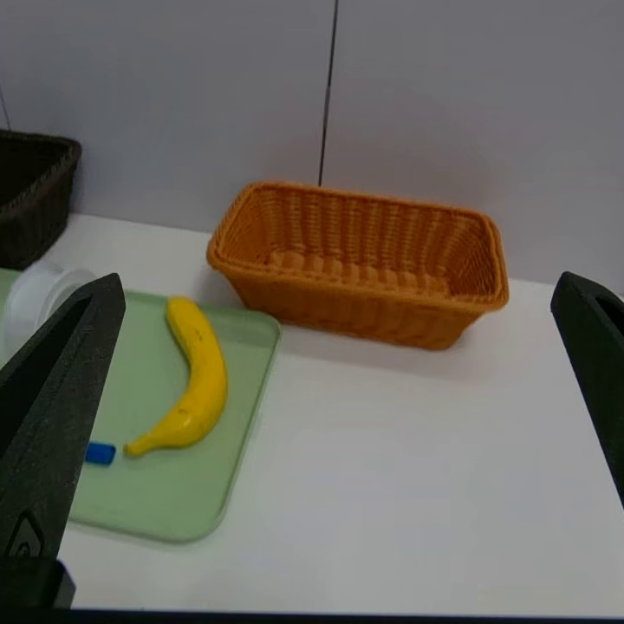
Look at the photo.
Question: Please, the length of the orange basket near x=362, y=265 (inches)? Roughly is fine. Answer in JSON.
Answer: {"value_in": 12}

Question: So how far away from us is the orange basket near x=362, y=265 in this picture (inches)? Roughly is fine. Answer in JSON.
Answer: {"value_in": 27}

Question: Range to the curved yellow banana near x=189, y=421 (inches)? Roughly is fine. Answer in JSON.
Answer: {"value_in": 18}

